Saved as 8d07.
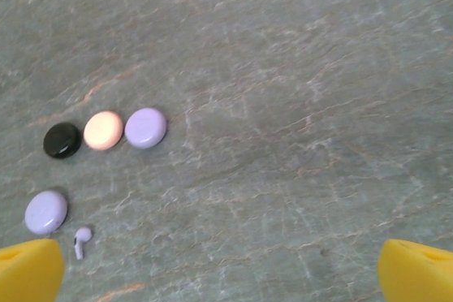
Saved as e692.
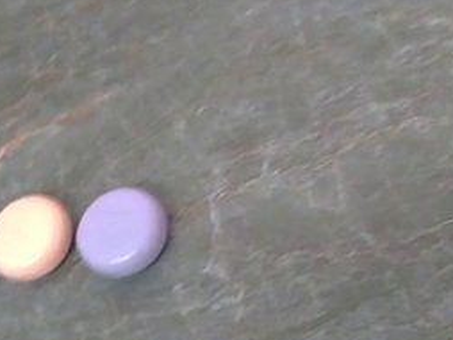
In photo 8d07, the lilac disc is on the left.
